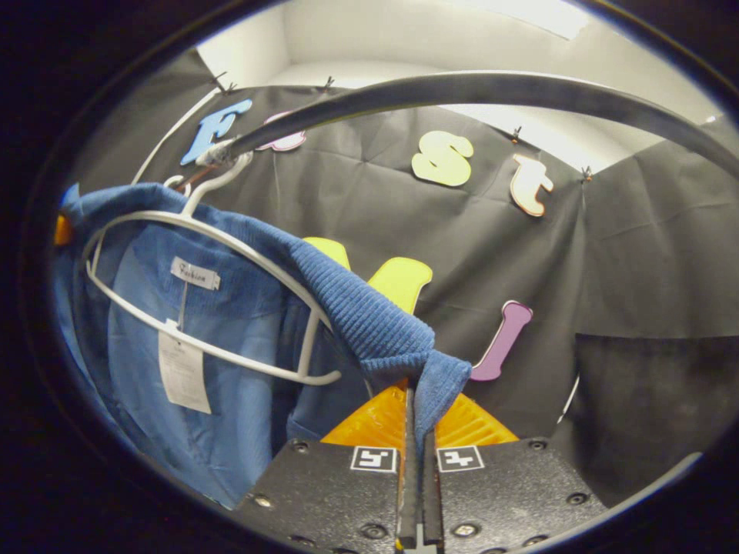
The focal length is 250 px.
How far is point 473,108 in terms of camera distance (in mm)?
808

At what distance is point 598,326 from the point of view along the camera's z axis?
51.0 centimetres

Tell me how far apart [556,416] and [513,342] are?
43.7 cm

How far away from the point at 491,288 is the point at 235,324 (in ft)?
2.11

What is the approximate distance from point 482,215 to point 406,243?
0.27 meters

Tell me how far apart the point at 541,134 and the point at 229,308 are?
1.44m

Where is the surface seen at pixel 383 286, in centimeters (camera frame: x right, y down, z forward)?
(3.4, 2.7, 60.4)

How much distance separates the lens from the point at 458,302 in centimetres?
62.0

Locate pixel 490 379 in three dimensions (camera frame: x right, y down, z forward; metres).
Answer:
(0.336, 0.340, 0.594)

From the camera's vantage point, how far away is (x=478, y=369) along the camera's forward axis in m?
0.60

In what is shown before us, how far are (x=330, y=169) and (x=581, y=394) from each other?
3.887 feet

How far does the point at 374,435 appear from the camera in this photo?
7.8 cm

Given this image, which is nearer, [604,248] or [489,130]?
[604,248]

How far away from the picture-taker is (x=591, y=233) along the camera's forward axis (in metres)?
0.66

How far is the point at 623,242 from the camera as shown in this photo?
0.48 m

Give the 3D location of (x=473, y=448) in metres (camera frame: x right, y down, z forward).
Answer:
(0.029, 0.062, 0.055)

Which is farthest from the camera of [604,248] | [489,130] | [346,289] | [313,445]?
[489,130]

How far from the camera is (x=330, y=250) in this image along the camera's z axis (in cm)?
60.1

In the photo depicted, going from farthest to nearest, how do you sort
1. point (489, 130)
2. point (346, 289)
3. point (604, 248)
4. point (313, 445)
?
1. point (489, 130)
2. point (604, 248)
3. point (346, 289)
4. point (313, 445)

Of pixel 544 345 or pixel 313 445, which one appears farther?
pixel 544 345

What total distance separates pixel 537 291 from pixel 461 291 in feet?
0.92

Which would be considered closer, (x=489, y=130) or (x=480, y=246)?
(x=480, y=246)

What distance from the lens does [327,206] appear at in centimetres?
63.4
